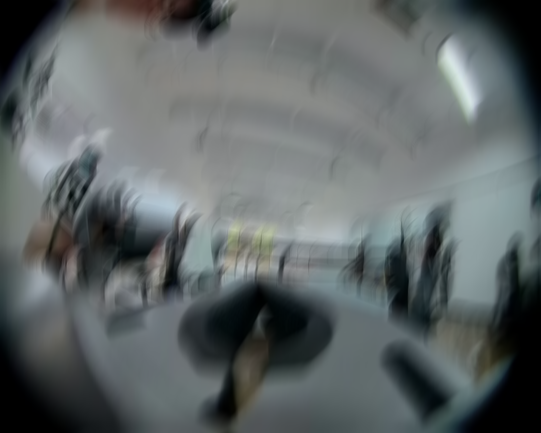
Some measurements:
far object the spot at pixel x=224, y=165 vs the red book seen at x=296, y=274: The spot at pixel x=224, y=165
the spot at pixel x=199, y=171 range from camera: 4.57 metres
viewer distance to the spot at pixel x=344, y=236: 4.37 metres
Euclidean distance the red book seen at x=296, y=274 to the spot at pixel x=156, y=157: 3.68 metres
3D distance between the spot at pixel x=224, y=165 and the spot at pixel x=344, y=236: 5.28 metres
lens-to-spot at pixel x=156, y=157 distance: 2.34 metres
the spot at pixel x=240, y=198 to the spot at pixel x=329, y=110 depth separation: 4.54 metres
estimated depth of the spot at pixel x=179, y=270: 0.96 metres
